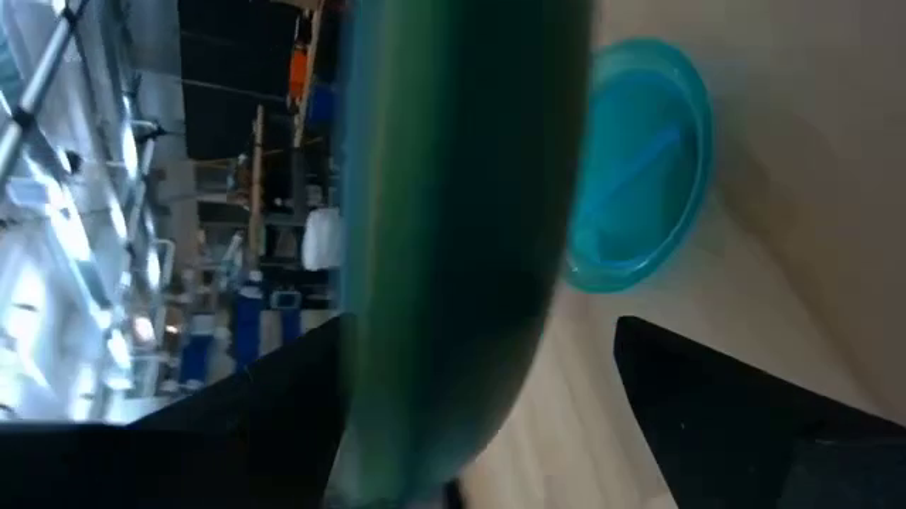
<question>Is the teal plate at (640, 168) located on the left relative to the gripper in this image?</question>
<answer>No</answer>
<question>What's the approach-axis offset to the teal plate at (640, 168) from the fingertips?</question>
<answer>Still 0.179 metres.</answer>
